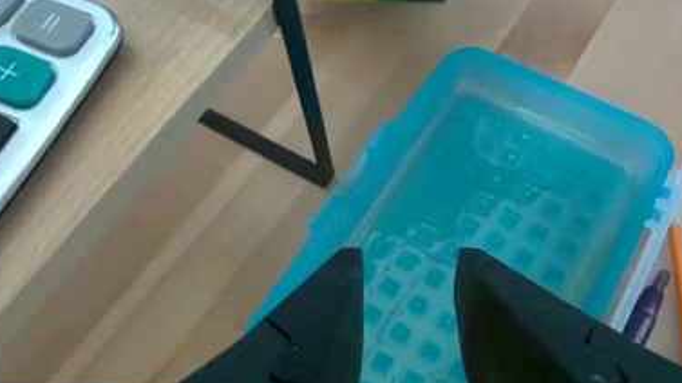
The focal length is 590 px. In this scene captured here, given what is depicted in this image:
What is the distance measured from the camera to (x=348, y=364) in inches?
3.30

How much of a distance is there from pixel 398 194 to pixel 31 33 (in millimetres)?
197

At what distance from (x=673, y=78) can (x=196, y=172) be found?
29.8cm

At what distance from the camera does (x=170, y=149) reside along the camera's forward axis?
0.642 feet

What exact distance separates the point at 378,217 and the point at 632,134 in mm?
143

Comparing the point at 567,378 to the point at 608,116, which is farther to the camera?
the point at 608,116

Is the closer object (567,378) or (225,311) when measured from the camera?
(567,378)

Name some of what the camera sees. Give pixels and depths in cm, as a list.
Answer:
- dark pen (648, 302): 28.5 cm

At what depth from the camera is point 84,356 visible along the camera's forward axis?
0.31 m

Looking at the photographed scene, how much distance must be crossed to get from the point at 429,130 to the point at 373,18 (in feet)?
0.35

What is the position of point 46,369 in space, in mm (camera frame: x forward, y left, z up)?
(305, 152, -92)

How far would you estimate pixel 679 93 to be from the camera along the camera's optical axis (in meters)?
0.35

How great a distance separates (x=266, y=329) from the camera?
0.243 ft

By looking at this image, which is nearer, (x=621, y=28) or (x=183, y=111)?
(x=183, y=111)

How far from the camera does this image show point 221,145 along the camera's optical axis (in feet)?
1.19

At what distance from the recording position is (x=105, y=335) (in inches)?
12.24

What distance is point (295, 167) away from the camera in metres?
0.35

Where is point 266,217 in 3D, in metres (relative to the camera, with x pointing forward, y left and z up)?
(0.336, 0.042, -0.015)
